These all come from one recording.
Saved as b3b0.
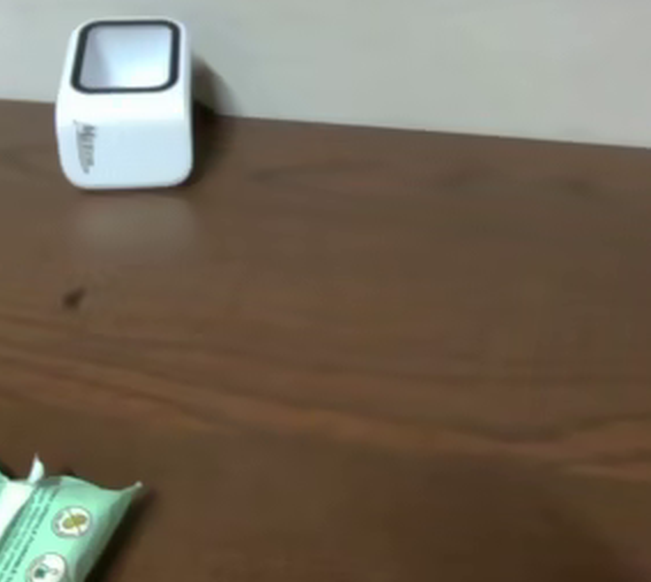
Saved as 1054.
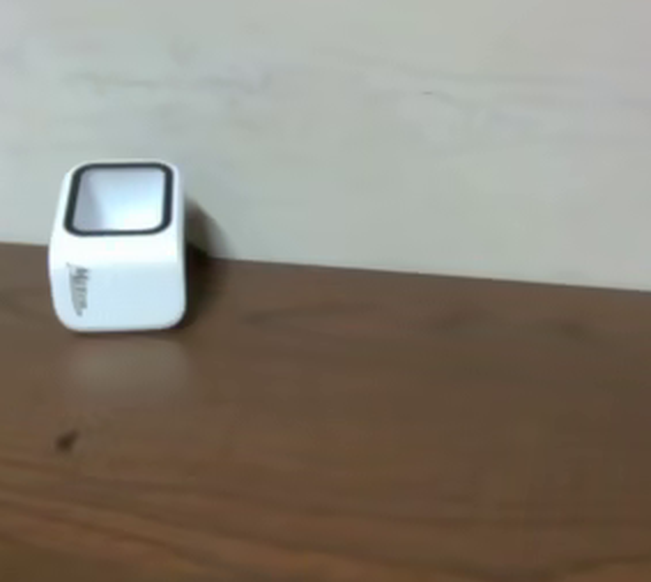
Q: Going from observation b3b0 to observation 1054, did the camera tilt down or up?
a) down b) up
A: b
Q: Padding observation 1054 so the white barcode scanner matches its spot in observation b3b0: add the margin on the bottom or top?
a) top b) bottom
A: b
